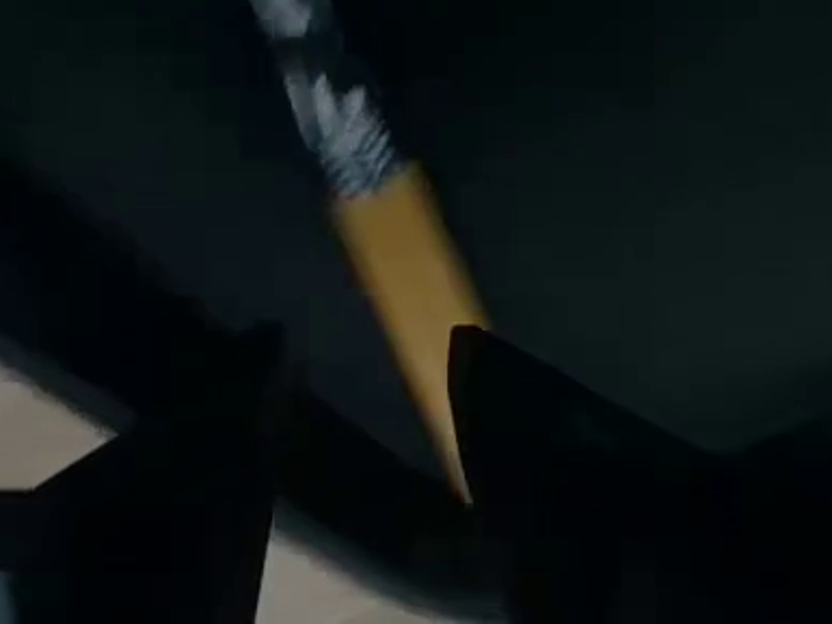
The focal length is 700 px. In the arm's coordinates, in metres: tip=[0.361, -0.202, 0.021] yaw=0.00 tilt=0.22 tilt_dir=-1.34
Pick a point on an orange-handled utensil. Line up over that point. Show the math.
Orange-handled utensil: pixel (407, 279)
Spot straight below the gripper: (367, 298)
Gap right in the image ≈ 0.007 m
Gap up in the image ≈ 0.005 m
Image right, in the arm's axes = (cos(yaw), sin(yaw)) = (cos(0.00), sin(0.00)) = (1.000, 0.000)
Image up, in the arm's axes = (-sin(yaw), cos(yaw)) = (0.000, 1.000)
Move = gap right · image right + gap up · image up = 0.007 · (1.000, 0.000) + 0.005 · (0.000, 1.000) = (0.007, 0.005) m
Target = tip + move = (0.361, -0.202) + (0.007, 0.005) = (0.368, -0.197) m
Length of the move = √(0.007² + 0.005²) = 0.009 m
Lined up before moving (within 0.02 m)? 0.009 < 0.02, so yes
